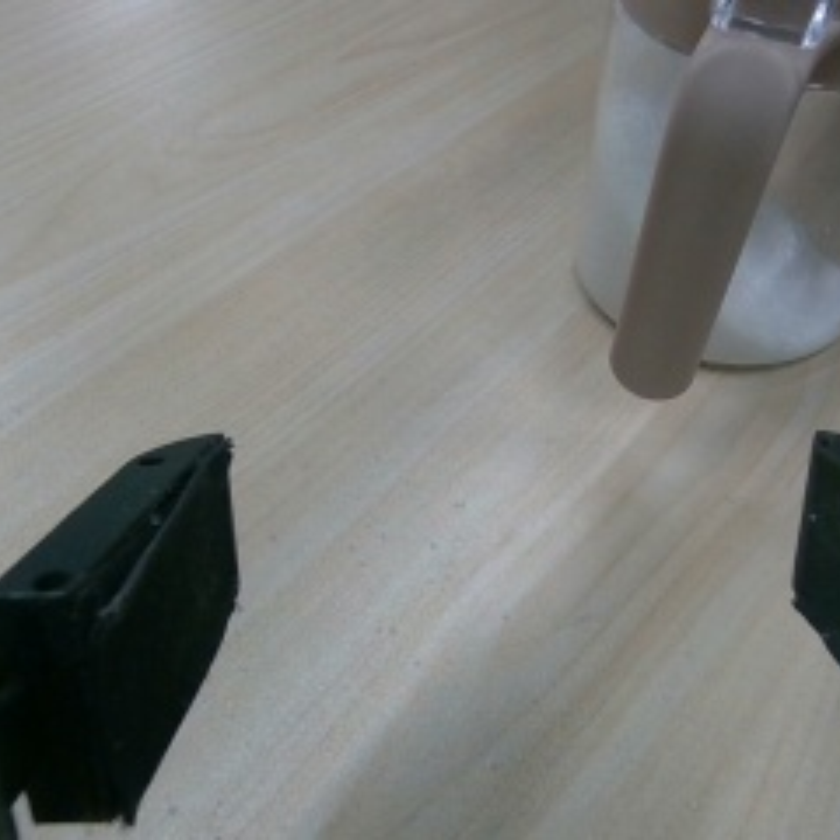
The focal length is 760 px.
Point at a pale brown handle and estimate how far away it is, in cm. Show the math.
Pixel: (743, 78)
Edge pixels: (651, 190), (746, 227)
Span in the image = sqrt((746 - 651)^2 + (227 - 190)^2) = 102 px
Real span: about 1.7 cm
Distance from the camera = focal length * real span / span in the image = 760 * 1.7 / 102 = 12.7 cm
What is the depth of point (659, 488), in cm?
17.4
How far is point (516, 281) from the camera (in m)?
0.217
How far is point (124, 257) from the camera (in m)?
0.221
